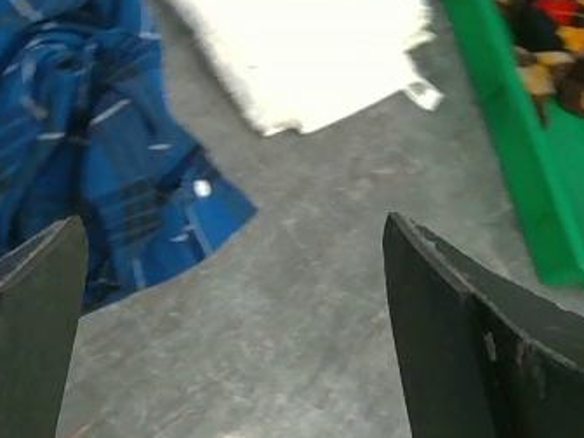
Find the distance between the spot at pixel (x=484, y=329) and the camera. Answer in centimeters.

9.4 cm

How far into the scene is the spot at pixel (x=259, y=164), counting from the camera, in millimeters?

533 mm

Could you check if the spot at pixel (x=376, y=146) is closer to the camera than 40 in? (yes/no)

yes

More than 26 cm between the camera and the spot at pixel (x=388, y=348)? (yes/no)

yes

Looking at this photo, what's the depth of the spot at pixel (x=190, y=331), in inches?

18.2 in

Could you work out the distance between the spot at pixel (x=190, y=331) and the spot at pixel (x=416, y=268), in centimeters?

35.5 cm

